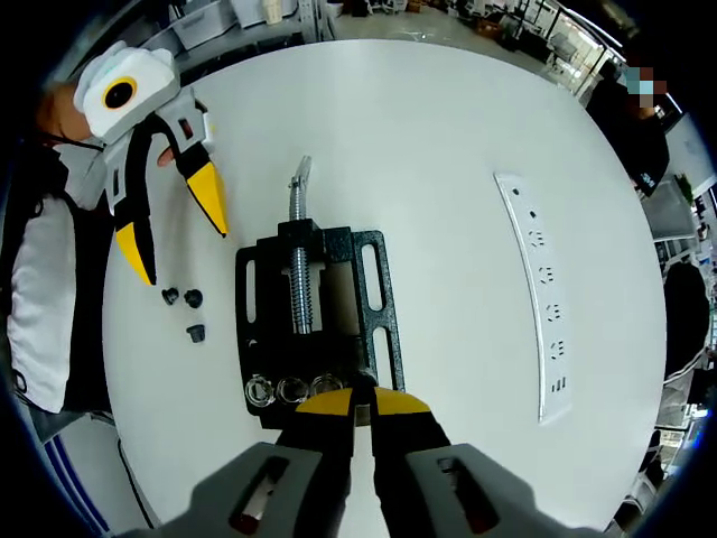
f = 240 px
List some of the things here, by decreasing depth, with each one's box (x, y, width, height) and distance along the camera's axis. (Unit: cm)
1. white power strip: [494, 174, 78, 249]; 20.6 cm
2. small black rubber stopper: [184, 289, 19, 19]; 18.7 cm
3. small black rubber stopper: [161, 287, 18, 19]; 18.7 cm
4. small black rubber stopper: [186, 324, 19, 19]; 17.9 cm

